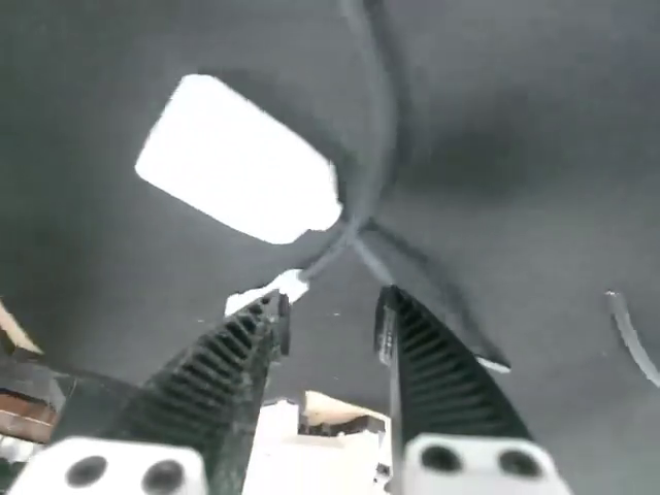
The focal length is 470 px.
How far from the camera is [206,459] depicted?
0.081 meters

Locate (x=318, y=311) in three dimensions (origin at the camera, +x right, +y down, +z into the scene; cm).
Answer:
(-0.3, 3.1, 20.1)

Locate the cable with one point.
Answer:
(383, 123)

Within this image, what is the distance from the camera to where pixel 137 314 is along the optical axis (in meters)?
0.210

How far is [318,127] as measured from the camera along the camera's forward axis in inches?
5.58

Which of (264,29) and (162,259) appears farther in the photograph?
(162,259)

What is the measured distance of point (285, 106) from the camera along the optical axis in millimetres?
138

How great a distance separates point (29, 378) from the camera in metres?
0.251

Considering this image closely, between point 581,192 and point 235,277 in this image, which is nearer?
point 581,192

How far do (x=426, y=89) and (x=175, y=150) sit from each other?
0.073 meters

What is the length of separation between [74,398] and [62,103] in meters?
0.175

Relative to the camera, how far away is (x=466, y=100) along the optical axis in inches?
5.26

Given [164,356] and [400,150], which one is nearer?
[400,150]

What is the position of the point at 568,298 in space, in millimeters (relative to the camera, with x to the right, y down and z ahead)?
(96, 23, 186)

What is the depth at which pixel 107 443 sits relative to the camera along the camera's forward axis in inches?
3.12

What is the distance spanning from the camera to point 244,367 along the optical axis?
103 mm

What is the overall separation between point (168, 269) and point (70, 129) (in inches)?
2.54

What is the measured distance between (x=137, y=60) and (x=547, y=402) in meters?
0.237
